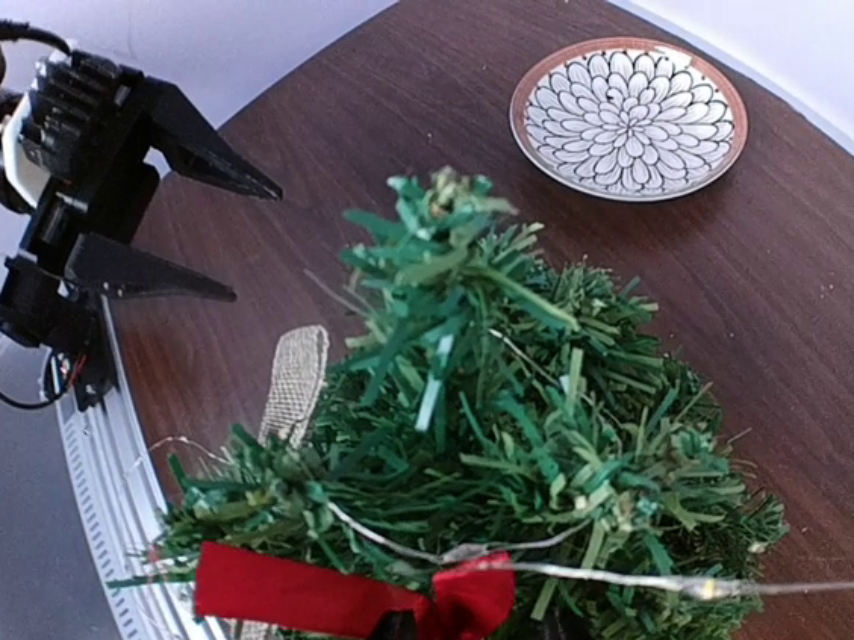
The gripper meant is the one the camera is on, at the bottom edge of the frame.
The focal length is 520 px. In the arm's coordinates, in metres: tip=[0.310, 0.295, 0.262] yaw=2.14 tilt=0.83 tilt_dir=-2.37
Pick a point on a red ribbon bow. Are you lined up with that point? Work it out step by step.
Red ribbon bow: at (244, 586)
Spot straight below the gripper: (477, 634)
Error right in the picture ≈ -0.026 m
Error up in the picture ≈ 0.009 m
Picture right, in the arm's axes = (cos(yaw), sin(yaw)) = (cos(2.14), sin(2.14)) = (-0.539, 0.842)
Picture up, in the arm's axes = (-sin(yaw), cos(yaw)) = (-0.842, -0.539)
Move = error right × picture right + error up × picture up = -0.026 × (-0.539, 0.842) + 0.009 × (-0.842, -0.539) = (0.006, -0.027) m
New position = tip + move = (0.310, 0.295) + (0.006, -0.027) = (0.316, 0.268) m
Length of the move = √(0.006² + (-0.027)²) = 0.028 m
Lined up (within 0.02 m)? 0.028 ≥ 0.02, so no
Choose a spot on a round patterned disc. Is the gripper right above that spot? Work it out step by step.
Round patterned disc: at (632, 120)
Spot straight below the gripper: (477, 634)
Error right in the picture ≈ 0.101 m
Error up in the picture ≈ 0.369 m
Picture right, in the arm's axes = (cos(yaw), sin(yaw)) = (cos(2.14), sin(2.14)) = (-0.539, 0.842)
Picture up, in the arm's axes = (-sin(yaw), cos(yaw)) = (-0.842, -0.539)
Move = error right × picture right + error up × picture up = 0.101 × (-0.539, 0.842) + 0.369 × (-0.842, -0.539) = (-0.365, -0.114) m
New position = tip + move = (0.310, 0.295) + (-0.365, -0.114) = (-0.055, 0.181) m
Length of the move = √((-0.365)² + (-0.114)²) = 0.382 m
Lined up (within 0.02 m)? 0.382 ≥ 0.02, so no
